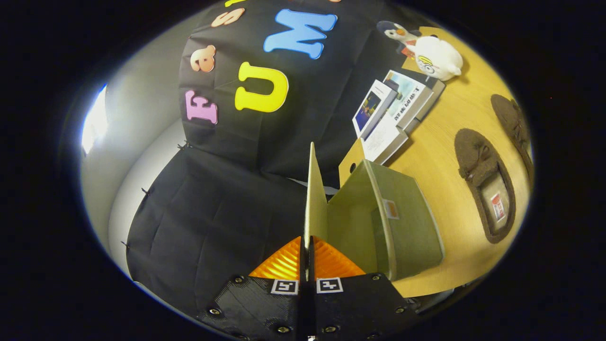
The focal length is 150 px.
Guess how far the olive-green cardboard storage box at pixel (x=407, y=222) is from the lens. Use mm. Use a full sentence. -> The picture puts the olive-green cardboard storage box at pixel (x=407, y=222) at a depth of 199 millimetres.
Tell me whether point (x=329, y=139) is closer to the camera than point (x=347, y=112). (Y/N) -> N.
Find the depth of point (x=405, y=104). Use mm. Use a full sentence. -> Relative to the camera, point (x=405, y=104) sits at a depth of 310 millimetres.
